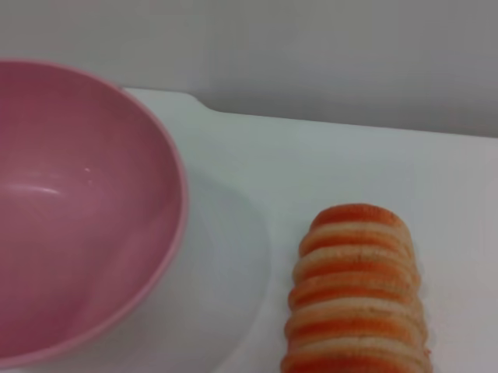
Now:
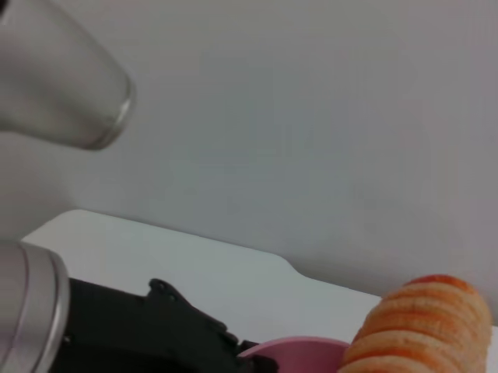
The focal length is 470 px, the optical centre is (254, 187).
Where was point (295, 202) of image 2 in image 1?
[199, 13]
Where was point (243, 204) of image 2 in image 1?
[139, 28]
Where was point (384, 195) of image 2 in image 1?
out of view
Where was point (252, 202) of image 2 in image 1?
[149, 22]
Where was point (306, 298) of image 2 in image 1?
[225, 132]
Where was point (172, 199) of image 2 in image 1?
[56, 35]
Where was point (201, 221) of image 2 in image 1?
[98, 61]
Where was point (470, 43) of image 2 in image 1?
out of view
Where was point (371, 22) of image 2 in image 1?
out of view
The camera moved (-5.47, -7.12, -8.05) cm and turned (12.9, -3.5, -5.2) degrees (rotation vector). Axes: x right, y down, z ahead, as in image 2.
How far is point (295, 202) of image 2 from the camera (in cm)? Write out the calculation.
In image 1: (199, 13)
Lens distortion: small
Without the rotation = (199, 13) rotated by (-12.9, 3.5, 5.2) degrees = (241, 124)
Shift in y = 124 − 202 = -78 px
Pixels from centre = 124 − 187 = -63 px
Depth = (focal length × move down − pixels from centre × move ahead) / shift = (470 × (-7.12) − (-63) × (-8.05)) / (-78) = (-3346.4 − 507.15) / (-78) = -3853.55 / (-78) = 49.4 cm
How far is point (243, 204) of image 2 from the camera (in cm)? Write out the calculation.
In image 1: (139, 28)
Lens distortion: small
Without the rotation = (139, 28) rotated by (-12.9, 3.5, 5.2) degrees = (183, 133)
Shift in y = 133 − 204 = -71 px
Pixels from centre = 133 − 187 = -54 px
Depth = (focal length × move down − pixels from centre × move ahead) / shift = (470 × (-7.12) − (-54) × (-8.05)) / (-71) = (-3346.4 − 434.7) / (-71) = -3781.1 / (-71) = 53.3 cm
